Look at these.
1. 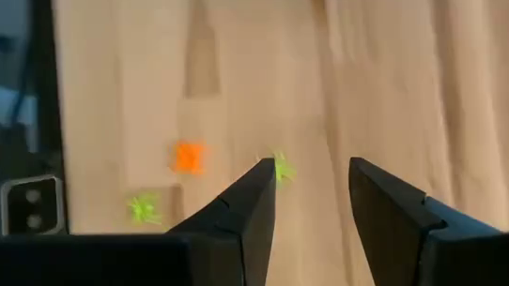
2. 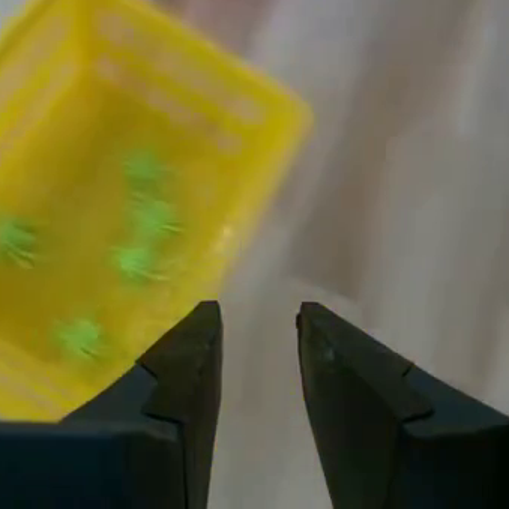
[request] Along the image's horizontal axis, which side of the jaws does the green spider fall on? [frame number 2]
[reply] Left
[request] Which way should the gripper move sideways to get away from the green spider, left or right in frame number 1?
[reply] Right
